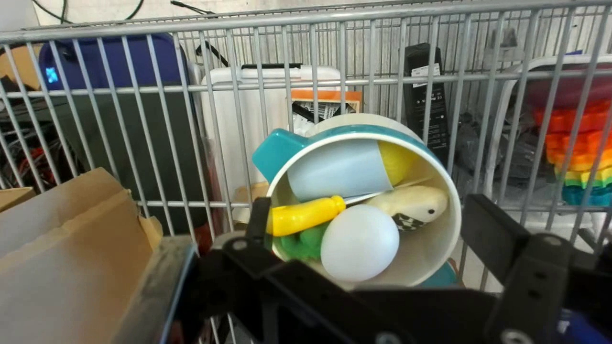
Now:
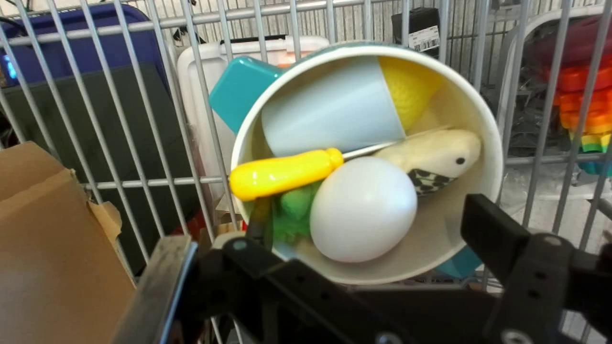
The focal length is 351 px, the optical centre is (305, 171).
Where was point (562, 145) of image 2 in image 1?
[549, 178]
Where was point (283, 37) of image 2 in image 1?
[298, 66]
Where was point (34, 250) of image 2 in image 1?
[99, 254]
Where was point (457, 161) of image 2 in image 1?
[429, 211]
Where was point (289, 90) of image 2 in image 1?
[310, 152]
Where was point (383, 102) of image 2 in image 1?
[378, 166]
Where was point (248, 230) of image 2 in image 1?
on the gripper
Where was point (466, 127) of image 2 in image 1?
[439, 185]
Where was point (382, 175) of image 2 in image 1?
[374, 220]
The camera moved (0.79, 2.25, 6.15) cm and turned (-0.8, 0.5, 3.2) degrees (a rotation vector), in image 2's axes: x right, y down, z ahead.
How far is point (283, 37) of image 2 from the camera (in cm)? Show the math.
Same point in image 1: (298, 66)
Lens distortion: small
Without the rotation = (298, 66) rotated by (0.8, -0.5, -3.2) degrees = (289, 61)
Shift in y = 61 − 37 = 24 px
Pixels from centre = 61 − 171 = -110 px
Depth = (focal length × move down − pixels from centre × move ahead) ÷ shift = (351 × 2.25 − (-110) × 6.15) ÷ 24 = (789.75 − (-676.5)) ÷ 24 = 1466.25 ÷ 24 = 61.1 cm
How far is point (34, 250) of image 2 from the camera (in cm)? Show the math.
Same point in image 1: (99, 254)
Lens distortion: small
Without the rotation = (99, 254) rotated by (0.8, -0.5, -3.2) degrees = (100, 261)
Shift in x = 100 − 34 = 66 px
Pixels from centre = 100 − 305 = -205 px
Depth = (focal length × move right − pixels from centre × move ahead) ÷ shift = (351 × 0.79 − (-205) × 6.15) ÷ 66 = (277.29 − (-1260.75)) ÷ 66 = 1538.04 ÷ 66 = 23.3 cm
